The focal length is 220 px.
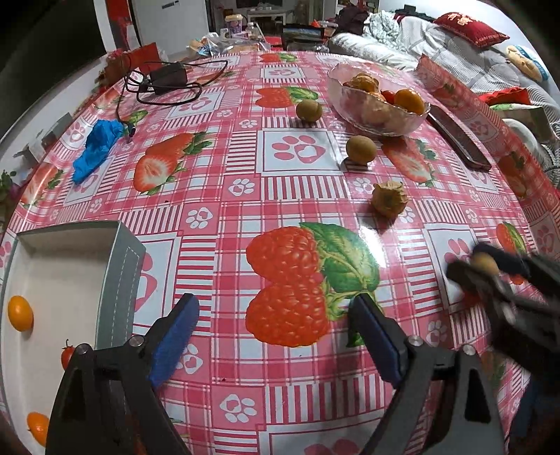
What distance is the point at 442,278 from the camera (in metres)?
0.119

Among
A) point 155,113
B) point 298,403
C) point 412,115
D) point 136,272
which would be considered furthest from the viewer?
point 155,113

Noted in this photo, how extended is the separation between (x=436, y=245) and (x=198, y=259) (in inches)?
6.79

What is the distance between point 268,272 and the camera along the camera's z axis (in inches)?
4.96

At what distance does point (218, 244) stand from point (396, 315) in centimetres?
12.1

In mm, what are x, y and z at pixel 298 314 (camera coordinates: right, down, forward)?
(13, 42, 114)

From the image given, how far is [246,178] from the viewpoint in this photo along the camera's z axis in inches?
6.42

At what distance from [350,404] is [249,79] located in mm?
402

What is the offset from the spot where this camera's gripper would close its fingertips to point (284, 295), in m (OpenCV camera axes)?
(0.006, -0.003, -0.011)

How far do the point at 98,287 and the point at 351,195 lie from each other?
8.03 inches

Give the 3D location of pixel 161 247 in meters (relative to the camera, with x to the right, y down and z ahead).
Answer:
(-0.078, 0.006, 0.135)

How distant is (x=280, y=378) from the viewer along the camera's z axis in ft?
0.316

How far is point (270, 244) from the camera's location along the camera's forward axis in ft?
0.443

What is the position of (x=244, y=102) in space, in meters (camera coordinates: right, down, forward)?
(-0.038, -0.171, 0.229)

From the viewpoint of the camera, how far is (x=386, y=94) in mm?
183

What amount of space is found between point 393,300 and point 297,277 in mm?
63

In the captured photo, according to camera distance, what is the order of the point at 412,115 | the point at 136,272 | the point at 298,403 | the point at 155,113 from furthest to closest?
1. the point at 155,113
2. the point at 412,115
3. the point at 136,272
4. the point at 298,403

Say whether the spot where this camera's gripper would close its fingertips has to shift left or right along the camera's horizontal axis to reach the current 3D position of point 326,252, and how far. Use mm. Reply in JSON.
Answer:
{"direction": "right", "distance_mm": 32}

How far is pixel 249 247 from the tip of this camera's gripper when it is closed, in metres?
0.034

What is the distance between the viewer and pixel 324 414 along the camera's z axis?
0.278 feet

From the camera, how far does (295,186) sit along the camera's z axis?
15.8 cm

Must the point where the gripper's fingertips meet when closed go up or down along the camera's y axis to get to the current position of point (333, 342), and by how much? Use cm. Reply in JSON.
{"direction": "down", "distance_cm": 2.2}

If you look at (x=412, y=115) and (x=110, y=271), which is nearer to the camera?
(x=110, y=271)

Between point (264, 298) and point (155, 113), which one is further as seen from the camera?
point (155, 113)

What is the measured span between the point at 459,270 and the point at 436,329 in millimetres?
47

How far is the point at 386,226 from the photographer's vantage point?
0.140m

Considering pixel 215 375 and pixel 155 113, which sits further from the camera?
pixel 155 113
